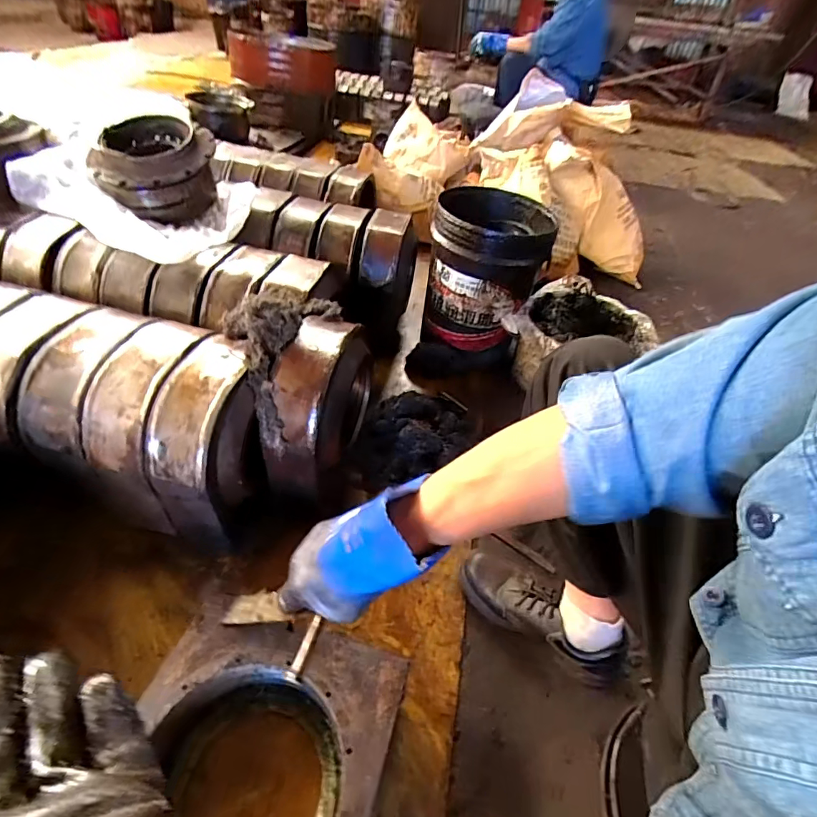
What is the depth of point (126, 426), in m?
0.696
